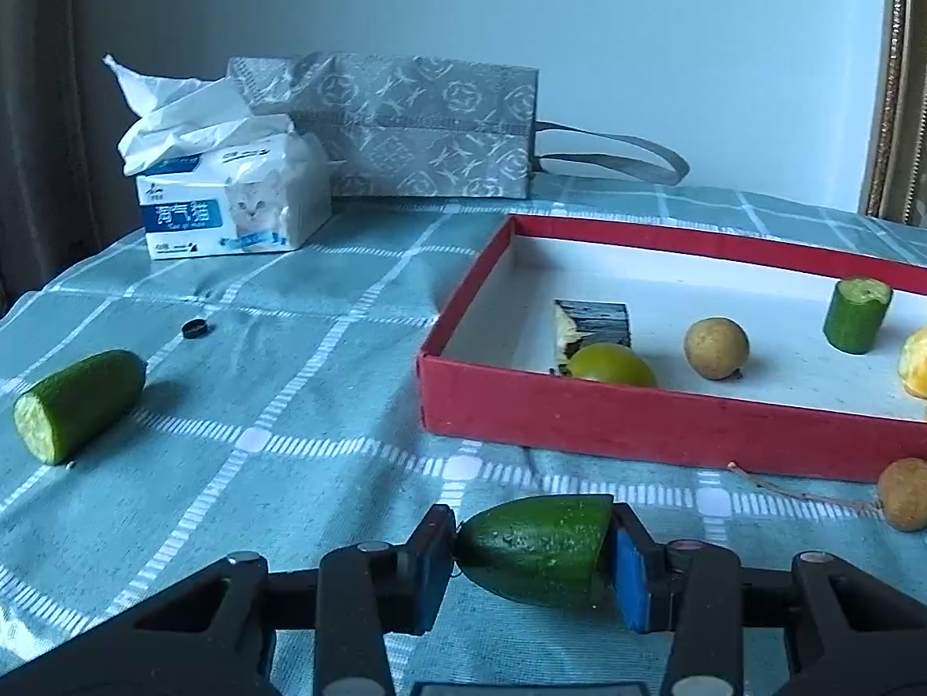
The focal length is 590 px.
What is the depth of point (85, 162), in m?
0.77
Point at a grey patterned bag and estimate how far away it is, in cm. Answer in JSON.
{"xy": [410, 126], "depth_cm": 47.1}
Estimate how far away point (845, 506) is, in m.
0.19
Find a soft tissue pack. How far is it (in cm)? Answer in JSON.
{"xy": [231, 198], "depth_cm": 36.0}
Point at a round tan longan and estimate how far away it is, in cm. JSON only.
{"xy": [717, 346], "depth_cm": 25.0}
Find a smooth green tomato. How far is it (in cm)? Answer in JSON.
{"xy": [610, 366], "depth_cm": 21.3}
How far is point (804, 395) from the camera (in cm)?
25.7
